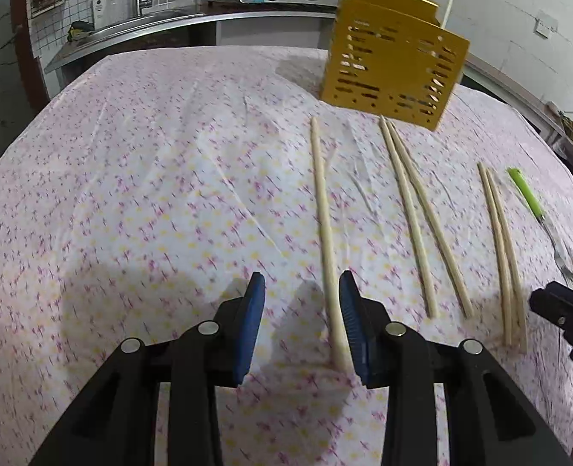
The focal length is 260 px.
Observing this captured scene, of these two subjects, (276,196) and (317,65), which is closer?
(276,196)

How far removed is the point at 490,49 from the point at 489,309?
1.83 m

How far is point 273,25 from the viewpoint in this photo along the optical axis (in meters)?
0.85

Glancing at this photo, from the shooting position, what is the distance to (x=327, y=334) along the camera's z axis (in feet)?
0.43

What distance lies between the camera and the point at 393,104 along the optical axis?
0.26 metres

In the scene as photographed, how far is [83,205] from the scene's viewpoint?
0.524 feet

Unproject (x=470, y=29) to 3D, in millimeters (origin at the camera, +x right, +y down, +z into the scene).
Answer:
(1175, -1296, 980)

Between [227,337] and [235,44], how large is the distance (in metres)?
1.08

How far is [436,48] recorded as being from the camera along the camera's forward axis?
197mm

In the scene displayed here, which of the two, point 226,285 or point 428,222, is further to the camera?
point 428,222

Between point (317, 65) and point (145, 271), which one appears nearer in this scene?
point (145, 271)

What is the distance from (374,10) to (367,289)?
26.0cm

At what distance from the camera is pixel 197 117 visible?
230 millimetres

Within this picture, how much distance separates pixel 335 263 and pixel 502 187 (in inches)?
9.83

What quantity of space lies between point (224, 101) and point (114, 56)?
36.6 centimetres

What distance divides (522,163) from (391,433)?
0.44 meters

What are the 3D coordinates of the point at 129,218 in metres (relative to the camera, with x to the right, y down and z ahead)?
(-0.108, -0.008, 0.158)

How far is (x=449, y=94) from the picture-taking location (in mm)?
236

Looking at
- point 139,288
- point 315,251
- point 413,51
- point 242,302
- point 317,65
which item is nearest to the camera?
point 242,302

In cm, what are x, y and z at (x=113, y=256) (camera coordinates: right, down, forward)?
(-11.0, 1.7, 14.1)

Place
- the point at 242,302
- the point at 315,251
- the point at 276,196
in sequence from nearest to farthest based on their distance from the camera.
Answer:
the point at 242,302
the point at 315,251
the point at 276,196

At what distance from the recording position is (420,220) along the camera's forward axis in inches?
7.34

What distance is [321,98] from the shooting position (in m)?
0.28
